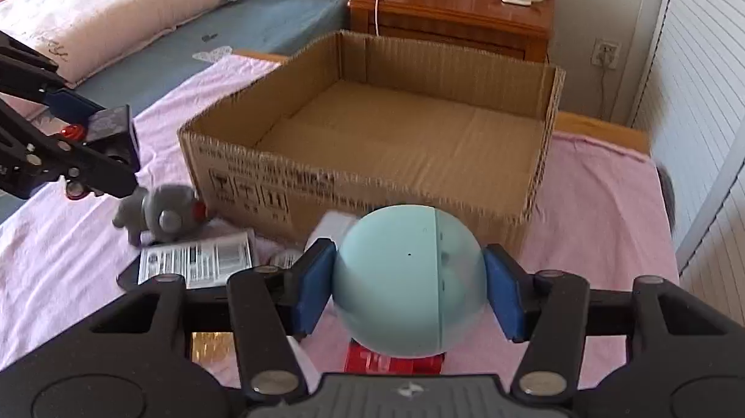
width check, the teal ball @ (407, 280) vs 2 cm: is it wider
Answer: yes
